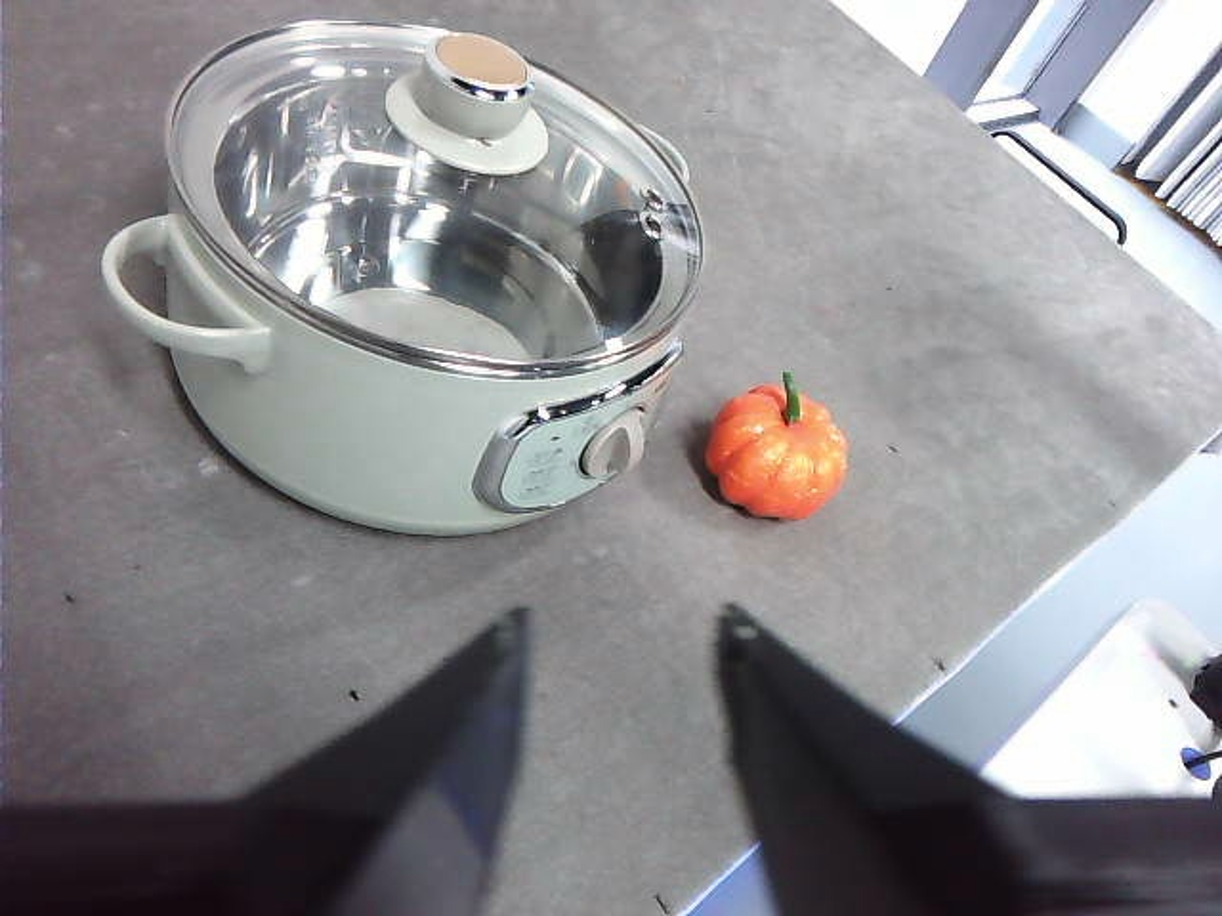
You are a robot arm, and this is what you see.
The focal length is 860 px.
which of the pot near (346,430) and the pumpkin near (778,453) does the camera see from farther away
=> pumpkin
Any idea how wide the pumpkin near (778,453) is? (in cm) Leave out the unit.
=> 8.1
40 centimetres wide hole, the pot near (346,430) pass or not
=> Yes
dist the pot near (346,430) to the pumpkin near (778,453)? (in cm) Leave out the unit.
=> 23.6
